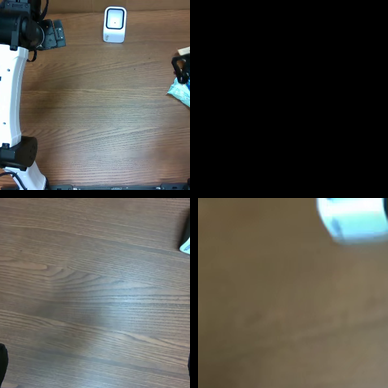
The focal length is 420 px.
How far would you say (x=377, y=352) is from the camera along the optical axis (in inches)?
19.80

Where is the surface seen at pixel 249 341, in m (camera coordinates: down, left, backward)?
(0.071, 0.061, -0.613)

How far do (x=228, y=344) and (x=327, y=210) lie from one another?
242 mm

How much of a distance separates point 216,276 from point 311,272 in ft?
0.587

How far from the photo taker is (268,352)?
1.926ft

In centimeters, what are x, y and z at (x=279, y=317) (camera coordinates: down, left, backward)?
(3.5, 1.8, -60.2)

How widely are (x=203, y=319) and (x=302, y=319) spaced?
18.3 cm

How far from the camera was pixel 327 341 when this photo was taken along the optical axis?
0.545 meters

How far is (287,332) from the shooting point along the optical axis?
58.5 cm

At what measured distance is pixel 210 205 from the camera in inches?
31.08

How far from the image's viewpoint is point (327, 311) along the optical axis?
564 mm

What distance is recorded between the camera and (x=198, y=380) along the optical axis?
24.85 inches

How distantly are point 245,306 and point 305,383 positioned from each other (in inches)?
6.55

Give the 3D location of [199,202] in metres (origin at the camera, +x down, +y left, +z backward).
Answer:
(-0.166, 0.170, -0.808)

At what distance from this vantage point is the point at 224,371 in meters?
0.613

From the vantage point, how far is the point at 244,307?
2.111ft
